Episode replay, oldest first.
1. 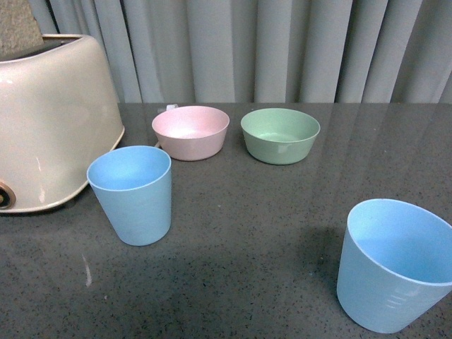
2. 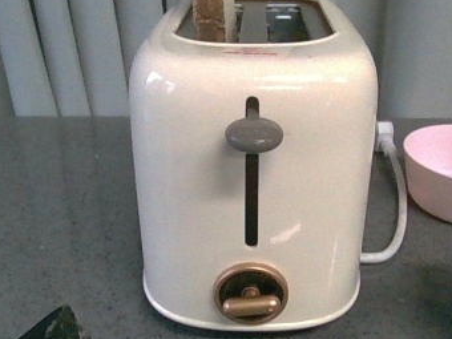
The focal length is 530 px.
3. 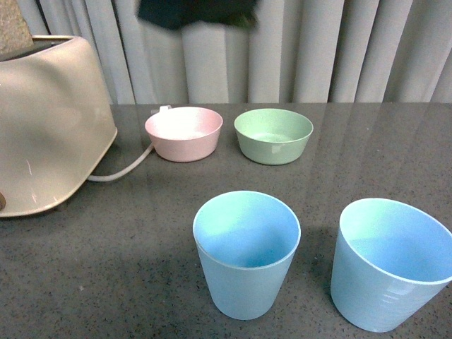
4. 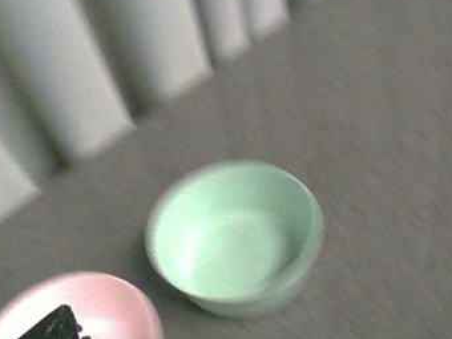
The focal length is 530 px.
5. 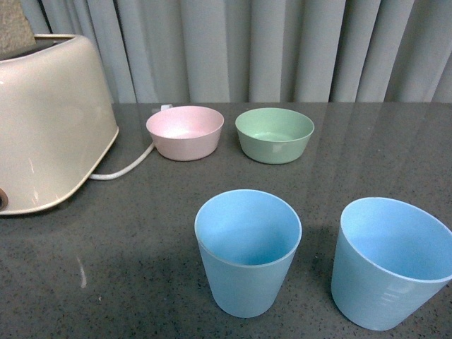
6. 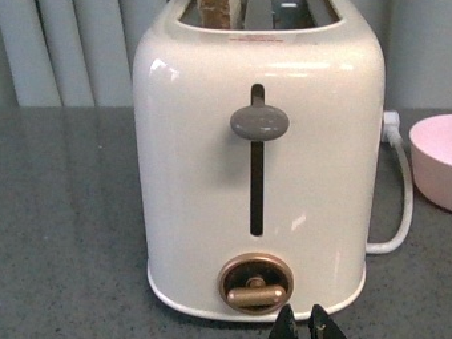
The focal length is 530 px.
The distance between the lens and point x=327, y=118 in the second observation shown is 242 mm.
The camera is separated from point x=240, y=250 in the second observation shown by 267 mm.
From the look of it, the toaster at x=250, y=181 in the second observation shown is 246 mm from the camera.
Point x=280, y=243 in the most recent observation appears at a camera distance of 267 mm.
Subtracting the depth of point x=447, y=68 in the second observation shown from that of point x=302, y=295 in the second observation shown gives -316 mm.
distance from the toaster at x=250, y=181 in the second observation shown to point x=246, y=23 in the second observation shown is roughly 147 mm
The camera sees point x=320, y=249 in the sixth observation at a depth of 270 mm.
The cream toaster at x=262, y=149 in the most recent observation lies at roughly 236 mm from the camera.
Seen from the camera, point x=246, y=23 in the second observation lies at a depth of 353 mm.
